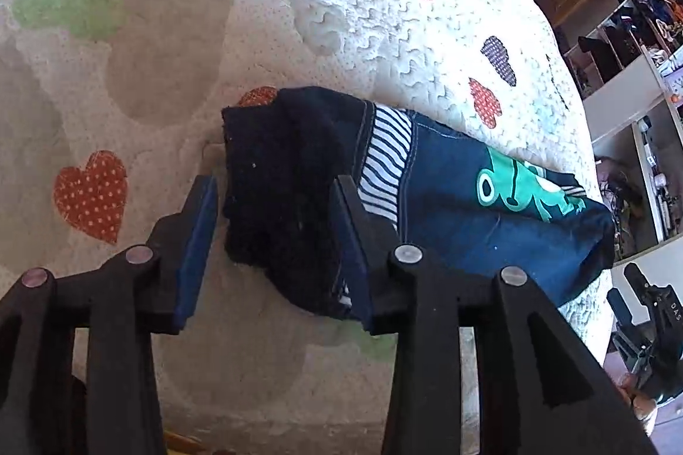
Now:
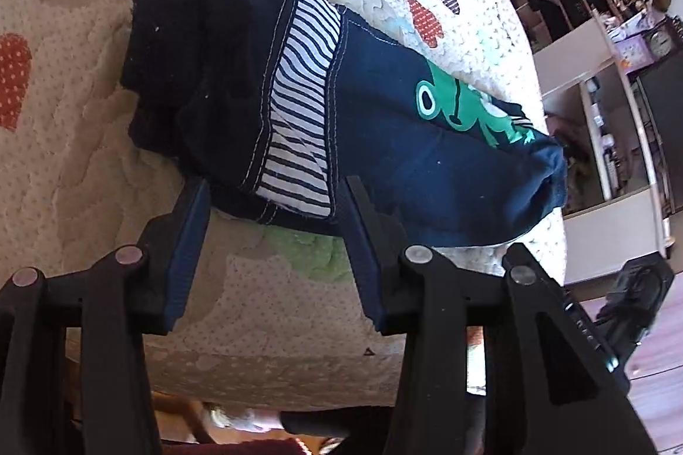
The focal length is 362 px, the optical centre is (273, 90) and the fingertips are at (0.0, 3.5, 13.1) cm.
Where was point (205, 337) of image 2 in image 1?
[281, 410]
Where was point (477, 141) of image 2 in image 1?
[532, 219]
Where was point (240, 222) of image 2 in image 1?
[319, 318]
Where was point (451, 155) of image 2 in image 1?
[507, 238]
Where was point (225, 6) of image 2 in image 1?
[311, 135]
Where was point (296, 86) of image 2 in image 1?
[373, 200]
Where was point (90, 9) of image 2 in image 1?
[179, 126]
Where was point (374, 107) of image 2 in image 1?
[440, 208]
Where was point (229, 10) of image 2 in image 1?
[315, 139]
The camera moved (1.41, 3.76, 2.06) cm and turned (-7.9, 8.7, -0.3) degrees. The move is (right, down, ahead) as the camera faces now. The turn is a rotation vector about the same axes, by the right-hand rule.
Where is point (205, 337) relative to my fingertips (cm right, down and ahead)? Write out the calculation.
Same point in image 1: (281, 410)
Lens distortion: too large to triangulate
Estimated depth ≈ 14.8 cm
Right of the camera ≈ -3.4 cm
Down from the camera ≈ 12.3 cm
Offset = (right, down, depth) - fingertips = (-3.4, 12.3, 14.8) - (0.0, 3.5, 13.1) = (-3.4, 8.8, 1.7) cm
Would closing now pinch that exact spot? no
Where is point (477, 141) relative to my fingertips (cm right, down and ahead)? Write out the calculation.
Same point in image 1: (532, 219)
Lens distortion: too large to triangulate
Estimated depth ≈ 27.7 cm
Right of the camera ≈ 17.7 cm
Down from the camera ≈ 4.4 cm
Offset = (right, down, depth) - fingertips = (17.7, 4.4, 27.7) - (0.0, 3.5, 13.1) = (17.7, 0.9, 14.6) cm
Would closing now pinch that exact spot? no
